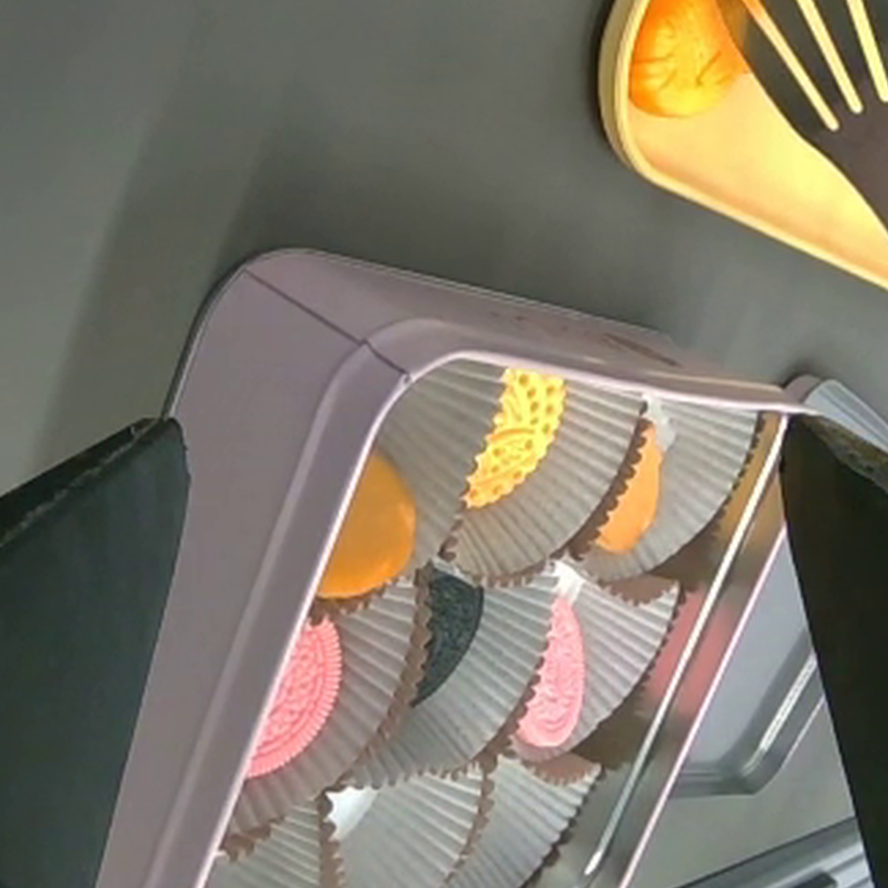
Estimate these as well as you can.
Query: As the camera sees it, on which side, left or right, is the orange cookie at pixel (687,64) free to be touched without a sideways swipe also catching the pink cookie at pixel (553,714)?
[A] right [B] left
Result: [A] right
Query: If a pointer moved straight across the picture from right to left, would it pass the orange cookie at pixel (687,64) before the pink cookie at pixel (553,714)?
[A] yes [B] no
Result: [A] yes
